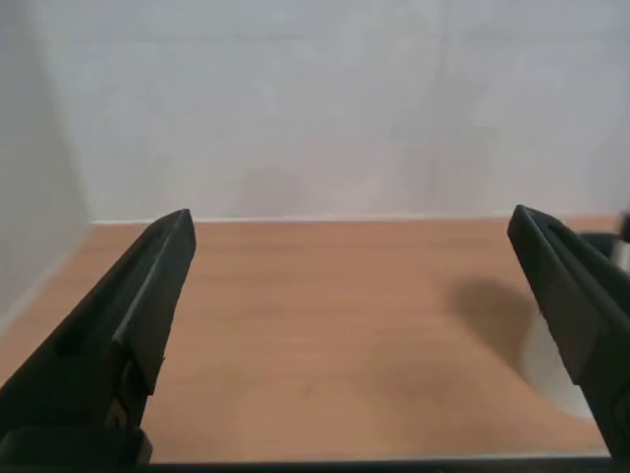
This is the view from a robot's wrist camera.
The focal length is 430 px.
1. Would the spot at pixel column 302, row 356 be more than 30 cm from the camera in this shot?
Yes
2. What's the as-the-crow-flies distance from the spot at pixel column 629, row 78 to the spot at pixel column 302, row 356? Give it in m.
Around 0.908 m
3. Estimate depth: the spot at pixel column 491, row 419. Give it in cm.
Around 53.4 cm
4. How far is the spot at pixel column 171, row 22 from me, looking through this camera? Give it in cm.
Around 81.0 cm
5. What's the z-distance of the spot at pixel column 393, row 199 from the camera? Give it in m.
Around 1.015 m
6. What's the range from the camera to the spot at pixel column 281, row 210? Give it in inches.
Around 40.1 in
